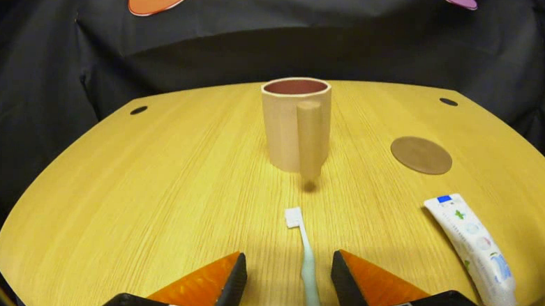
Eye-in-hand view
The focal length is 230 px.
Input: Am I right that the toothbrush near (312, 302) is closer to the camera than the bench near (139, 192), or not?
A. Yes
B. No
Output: A. Yes
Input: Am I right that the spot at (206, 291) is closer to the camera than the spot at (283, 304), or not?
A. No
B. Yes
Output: B. Yes
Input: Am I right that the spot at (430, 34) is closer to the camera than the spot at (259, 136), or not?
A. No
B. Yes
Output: A. No
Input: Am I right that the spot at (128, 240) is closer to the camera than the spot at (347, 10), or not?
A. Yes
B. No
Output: A. Yes
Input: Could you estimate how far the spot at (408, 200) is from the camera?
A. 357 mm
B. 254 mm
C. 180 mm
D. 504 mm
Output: C. 180 mm
